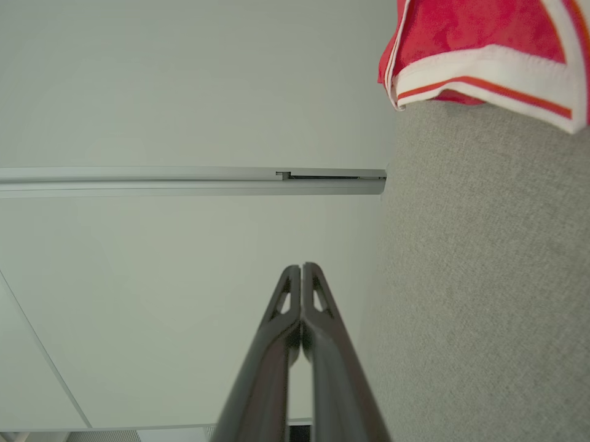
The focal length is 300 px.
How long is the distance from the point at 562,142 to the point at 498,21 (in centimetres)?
6.1

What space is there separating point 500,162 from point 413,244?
0.12 meters

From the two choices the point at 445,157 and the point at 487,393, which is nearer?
the point at 487,393

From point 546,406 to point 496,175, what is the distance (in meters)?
0.12

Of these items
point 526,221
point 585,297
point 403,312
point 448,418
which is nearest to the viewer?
point 585,297

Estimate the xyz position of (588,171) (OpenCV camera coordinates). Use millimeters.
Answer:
(121, -21, 122)

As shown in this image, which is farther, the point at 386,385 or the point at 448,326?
the point at 386,385

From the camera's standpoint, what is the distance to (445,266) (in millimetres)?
218

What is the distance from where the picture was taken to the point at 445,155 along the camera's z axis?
23.2cm

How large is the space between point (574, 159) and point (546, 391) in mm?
106

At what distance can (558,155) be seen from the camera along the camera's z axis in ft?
0.45

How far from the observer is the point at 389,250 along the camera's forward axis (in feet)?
1.11

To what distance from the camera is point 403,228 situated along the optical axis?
0.30m

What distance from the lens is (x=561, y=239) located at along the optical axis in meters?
0.13

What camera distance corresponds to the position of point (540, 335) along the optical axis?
0.446 ft

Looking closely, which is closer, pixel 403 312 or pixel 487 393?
pixel 487 393

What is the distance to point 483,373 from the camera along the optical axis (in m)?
0.17

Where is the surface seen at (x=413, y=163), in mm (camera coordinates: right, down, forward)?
(111, -54, 290)

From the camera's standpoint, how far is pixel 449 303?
209 millimetres

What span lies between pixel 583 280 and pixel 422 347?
0.484ft

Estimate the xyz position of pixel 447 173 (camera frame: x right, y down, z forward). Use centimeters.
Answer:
(11.3, -3.5, 22.8)

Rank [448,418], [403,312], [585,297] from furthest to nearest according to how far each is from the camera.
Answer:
[403,312]
[448,418]
[585,297]
